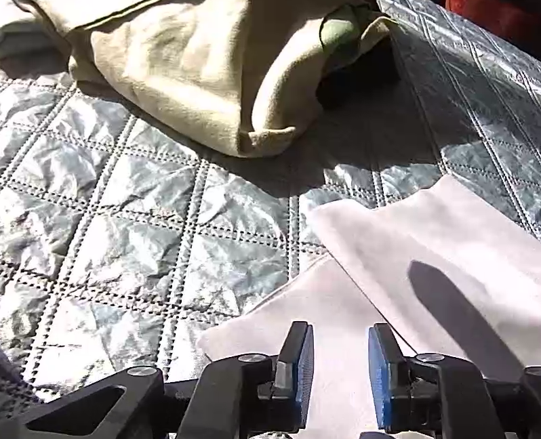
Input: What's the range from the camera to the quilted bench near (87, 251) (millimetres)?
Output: 216
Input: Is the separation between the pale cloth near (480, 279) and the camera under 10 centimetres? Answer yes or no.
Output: No
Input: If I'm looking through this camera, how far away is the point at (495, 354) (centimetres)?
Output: 19.7
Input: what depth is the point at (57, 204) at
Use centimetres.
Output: 23.1
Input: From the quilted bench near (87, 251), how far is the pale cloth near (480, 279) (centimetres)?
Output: 18.9
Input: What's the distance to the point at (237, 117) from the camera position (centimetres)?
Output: 27.4
